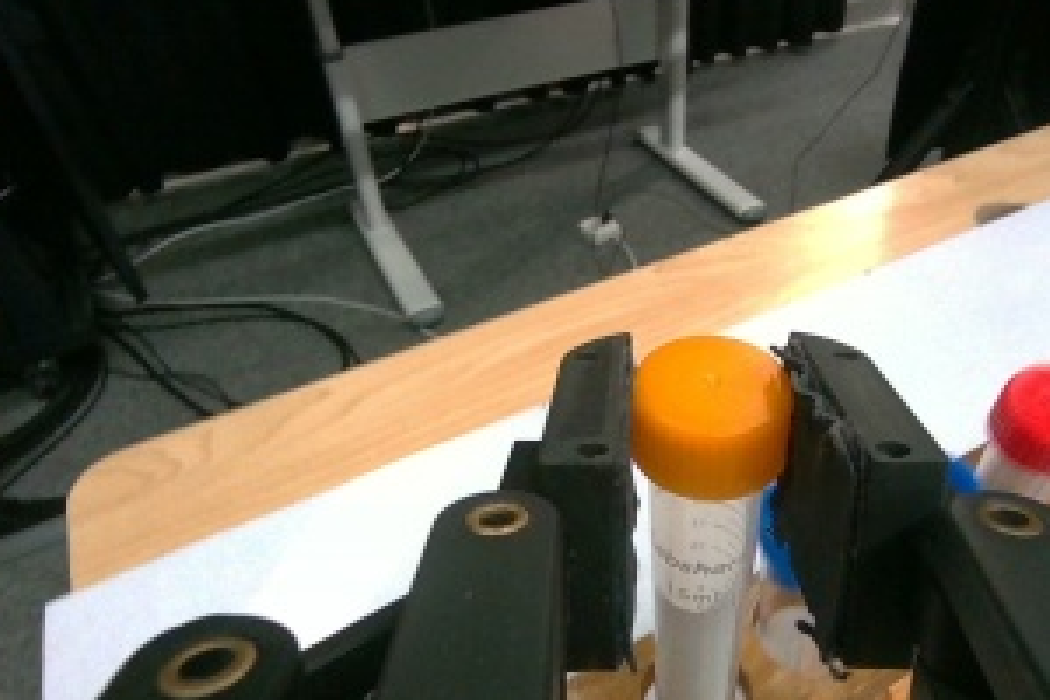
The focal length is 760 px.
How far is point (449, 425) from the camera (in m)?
0.36
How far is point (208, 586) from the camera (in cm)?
27.4
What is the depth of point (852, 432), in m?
0.08
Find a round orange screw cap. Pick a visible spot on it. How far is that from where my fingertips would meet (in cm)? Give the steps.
Where the fingertips would meet: at (701, 426), depth ≈ 11.4 cm
Round orange screw cap: at (712, 390), depth ≈ 8.8 cm
Forward = object depth - fingertip depth = 8.8 - 11.4 = -2.6 cm
Right of the fingertips ≈ -0.1 cm
Down from the fingertips ≈ -0.6 cm
Distance = sqrt(forward^2 + right^2 + down^2) = sqrt((-2.6)^2 + (-0.1)^2 + (-0.6)^2) = 2.7 cm
